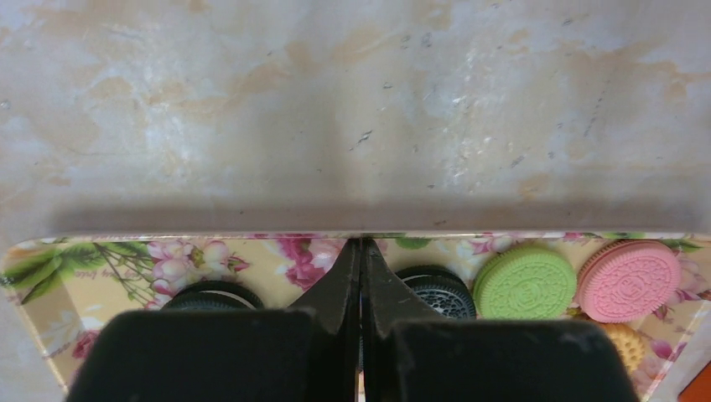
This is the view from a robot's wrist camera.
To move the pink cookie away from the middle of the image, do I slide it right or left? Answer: right
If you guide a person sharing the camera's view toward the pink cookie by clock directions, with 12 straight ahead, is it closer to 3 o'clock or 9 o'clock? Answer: 3 o'clock
